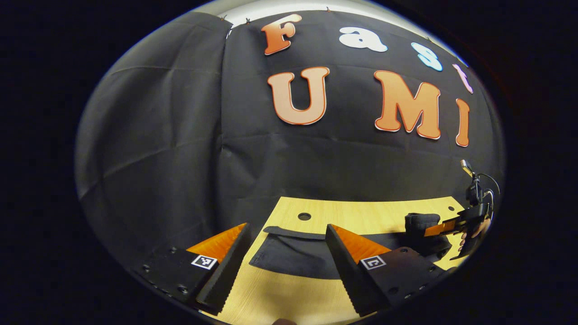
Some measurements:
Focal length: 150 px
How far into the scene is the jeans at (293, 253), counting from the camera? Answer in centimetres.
That's 39 cm.
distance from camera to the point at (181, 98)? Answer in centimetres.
It's 41 cm away.
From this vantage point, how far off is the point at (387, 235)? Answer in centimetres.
Around 39 cm.
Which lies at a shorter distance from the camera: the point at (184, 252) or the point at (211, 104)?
The point at (184, 252) sits closer.
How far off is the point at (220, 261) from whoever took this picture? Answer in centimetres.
7 cm.
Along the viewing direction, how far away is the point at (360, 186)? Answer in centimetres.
Maybe 65 cm.
